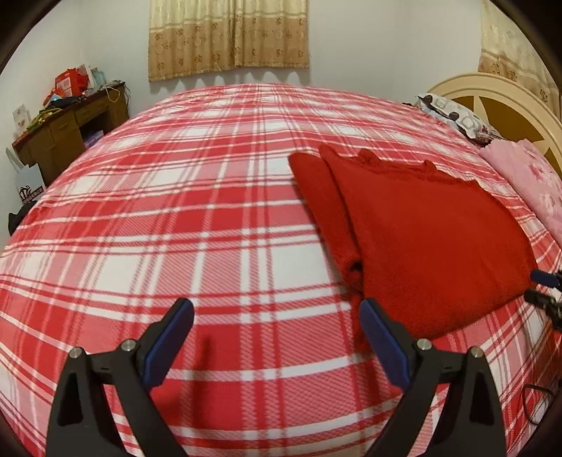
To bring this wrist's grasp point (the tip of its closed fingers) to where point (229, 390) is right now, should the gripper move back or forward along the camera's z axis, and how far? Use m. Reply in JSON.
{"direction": "back", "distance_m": 0.023}

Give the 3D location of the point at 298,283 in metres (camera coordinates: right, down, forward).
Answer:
(0.018, 0.033, 0.163)

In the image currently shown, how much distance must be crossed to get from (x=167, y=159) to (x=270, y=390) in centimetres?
34.2

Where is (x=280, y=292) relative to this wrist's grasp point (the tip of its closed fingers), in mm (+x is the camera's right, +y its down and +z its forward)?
(5, 4, 27)

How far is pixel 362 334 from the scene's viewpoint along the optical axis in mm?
133

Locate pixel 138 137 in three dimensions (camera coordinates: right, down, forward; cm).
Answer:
(-30.4, -22.8, 37.1)

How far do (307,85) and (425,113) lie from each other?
1.17 m

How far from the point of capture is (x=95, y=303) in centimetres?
13.1

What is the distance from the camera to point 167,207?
219 mm

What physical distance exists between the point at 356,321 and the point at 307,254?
70 mm

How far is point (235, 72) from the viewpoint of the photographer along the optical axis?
1472 millimetres

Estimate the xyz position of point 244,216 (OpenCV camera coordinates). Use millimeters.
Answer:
(-30, -23, 212)

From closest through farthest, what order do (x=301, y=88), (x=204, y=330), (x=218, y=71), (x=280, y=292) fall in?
(x=204, y=330) → (x=280, y=292) → (x=301, y=88) → (x=218, y=71)

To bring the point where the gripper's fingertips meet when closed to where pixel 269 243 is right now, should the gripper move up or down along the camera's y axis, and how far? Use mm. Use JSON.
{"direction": "up", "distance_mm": 32}

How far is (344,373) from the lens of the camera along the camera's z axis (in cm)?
11.5

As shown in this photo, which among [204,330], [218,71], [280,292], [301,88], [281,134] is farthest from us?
[218,71]

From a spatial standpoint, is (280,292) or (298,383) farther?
(280,292)

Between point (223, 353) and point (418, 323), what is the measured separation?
138 millimetres

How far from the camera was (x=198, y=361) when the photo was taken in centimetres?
11.9

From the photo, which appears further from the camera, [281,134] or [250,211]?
[281,134]

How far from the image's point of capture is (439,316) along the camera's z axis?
0.12 meters

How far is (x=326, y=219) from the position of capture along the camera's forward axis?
18.3 centimetres

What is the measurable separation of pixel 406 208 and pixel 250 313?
0.632ft

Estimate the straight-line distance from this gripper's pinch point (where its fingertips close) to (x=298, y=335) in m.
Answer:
0.03

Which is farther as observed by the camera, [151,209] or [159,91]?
[159,91]

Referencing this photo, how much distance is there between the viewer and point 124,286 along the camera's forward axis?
0.15m

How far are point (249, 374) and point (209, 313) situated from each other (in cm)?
5.3
